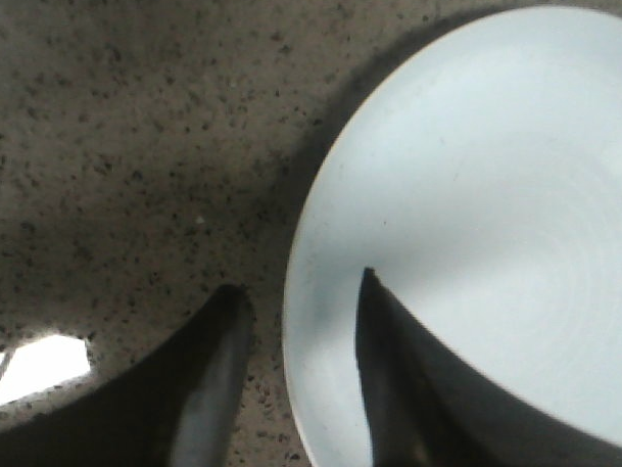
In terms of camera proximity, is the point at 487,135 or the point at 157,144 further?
the point at 487,135

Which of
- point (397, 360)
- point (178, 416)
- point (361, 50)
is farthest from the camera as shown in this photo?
point (361, 50)

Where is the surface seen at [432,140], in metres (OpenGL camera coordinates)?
(0.040, 0.030, -0.162)

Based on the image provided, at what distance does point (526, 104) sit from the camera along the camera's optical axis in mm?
170

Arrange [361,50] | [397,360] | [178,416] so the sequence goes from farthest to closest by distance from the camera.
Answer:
[361,50] → [397,360] → [178,416]

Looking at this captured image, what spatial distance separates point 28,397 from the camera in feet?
0.467

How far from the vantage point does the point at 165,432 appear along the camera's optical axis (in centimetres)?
6.8

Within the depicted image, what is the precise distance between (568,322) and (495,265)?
0.038 metres

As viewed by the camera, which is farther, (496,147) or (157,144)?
(496,147)

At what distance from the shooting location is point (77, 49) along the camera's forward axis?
0.446ft

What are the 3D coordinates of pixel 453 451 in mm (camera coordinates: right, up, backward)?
(19, -28, -67)

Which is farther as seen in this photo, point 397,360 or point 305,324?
point 305,324

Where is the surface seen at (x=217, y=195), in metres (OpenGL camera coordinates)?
(-0.028, 0.011, -0.150)

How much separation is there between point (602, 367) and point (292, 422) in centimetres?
12.0

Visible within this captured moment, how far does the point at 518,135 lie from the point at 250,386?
0.122 meters

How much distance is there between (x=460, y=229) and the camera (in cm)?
17.2

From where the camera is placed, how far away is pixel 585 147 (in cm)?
18.1

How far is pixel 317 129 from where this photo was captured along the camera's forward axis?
156 millimetres

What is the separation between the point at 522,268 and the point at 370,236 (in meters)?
0.060

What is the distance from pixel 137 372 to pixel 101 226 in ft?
0.233

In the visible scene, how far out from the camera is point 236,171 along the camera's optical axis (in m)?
0.151

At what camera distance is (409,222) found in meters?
0.166
